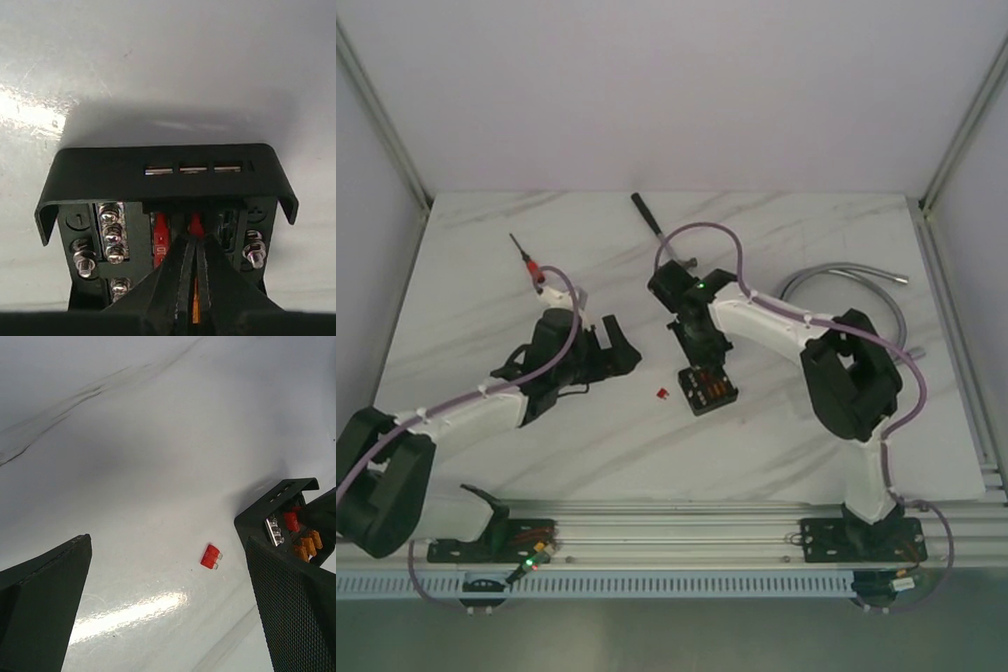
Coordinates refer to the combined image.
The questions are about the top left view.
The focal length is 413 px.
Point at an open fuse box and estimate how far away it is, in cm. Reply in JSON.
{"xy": [169, 190], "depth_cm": 13.9}
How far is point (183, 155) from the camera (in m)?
0.154
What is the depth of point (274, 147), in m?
0.165
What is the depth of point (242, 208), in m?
0.150
